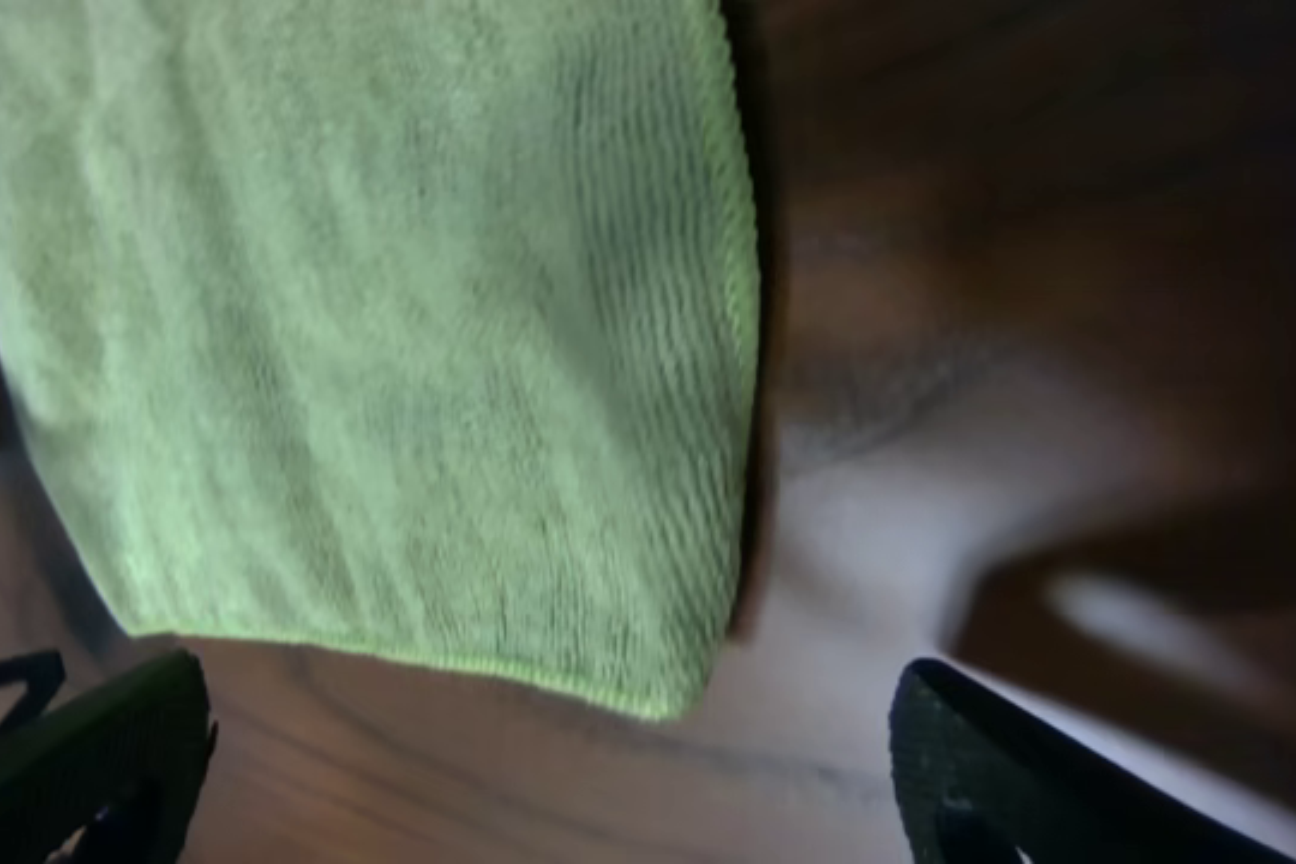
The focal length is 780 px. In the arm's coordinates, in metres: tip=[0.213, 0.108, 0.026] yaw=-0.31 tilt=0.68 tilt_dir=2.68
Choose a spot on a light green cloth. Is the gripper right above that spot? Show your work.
Light green cloth: pixel (366, 231)
Where the gripper would land: (687, 593)
Offset right in the picture ~ -0.075 m
Offset up in the picture ~ 0.051 m
Picture right, in the arm's axes = (cos(yaw), sin(yaw)) = (cos(-0.31), sin(-0.31)) = (0.952, -0.305)
Picture up, in the arm's axes = (-sin(yaw), cos(yaw)) = (0.305, 0.952)
Move = offset right * picture right + offset up * picture up = -0.075 * (0.952, -0.305) + 0.051 * (0.305, 0.952) = (-0.056, 0.071) m
New position = tip + move = (0.213, 0.108) + (-0.056, 0.071) = (0.157, 0.179) m
Length of the move = sqrt((-0.056)**2 + 0.071**2) = 0.090 m
Lined up (within 0.02 m)? 0.090 >= 0.02, so no
